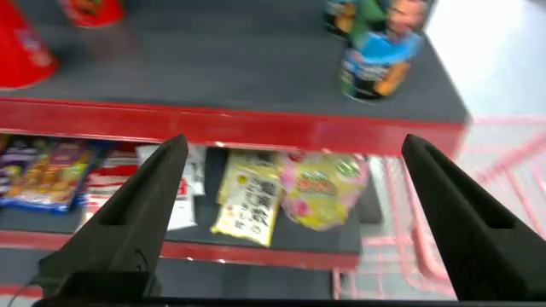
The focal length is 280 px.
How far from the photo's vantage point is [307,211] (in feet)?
1.988

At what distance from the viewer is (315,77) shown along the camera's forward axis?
0.313 metres

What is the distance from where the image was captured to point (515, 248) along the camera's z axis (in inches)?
2.76

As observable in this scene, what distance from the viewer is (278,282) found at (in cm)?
96.2

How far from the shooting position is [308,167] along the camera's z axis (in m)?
0.550

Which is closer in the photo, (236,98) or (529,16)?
(236,98)

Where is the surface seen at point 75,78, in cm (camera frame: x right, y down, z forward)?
(-21.8, -8.5, 31.2)

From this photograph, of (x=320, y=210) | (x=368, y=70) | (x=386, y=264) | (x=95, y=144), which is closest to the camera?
(x=368, y=70)

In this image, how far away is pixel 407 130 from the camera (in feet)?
0.922

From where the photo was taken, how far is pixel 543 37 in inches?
90.04

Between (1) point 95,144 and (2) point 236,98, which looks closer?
(2) point 236,98

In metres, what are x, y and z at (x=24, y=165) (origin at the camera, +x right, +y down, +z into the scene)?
(-0.647, 0.029, 0.733)

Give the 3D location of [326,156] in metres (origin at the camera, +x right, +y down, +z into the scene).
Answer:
(0.107, 0.005, 0.537)

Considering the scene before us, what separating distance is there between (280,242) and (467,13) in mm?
2859

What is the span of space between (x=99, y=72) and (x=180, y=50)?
0.314ft

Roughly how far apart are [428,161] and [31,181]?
2.859 feet

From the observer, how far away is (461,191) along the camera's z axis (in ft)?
0.303

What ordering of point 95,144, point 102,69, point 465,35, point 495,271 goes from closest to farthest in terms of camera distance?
point 495,271 < point 102,69 < point 95,144 < point 465,35

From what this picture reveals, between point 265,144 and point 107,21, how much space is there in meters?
0.304

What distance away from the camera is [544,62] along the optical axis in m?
2.108

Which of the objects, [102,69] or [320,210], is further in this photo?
[320,210]

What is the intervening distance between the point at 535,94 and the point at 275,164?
2211 millimetres

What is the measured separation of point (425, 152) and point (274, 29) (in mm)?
333
